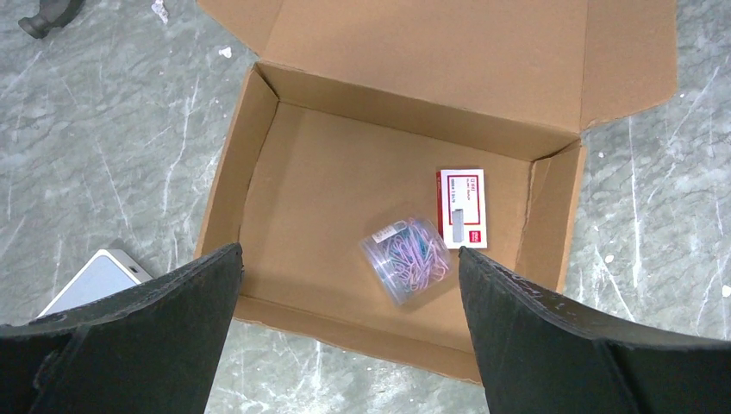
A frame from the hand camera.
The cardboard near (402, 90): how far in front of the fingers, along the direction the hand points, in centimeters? Roughly 17.1 centimeters
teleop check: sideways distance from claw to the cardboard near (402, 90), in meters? Right 0.033 meters
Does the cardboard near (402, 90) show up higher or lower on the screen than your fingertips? Higher
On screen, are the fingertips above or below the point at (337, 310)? Above
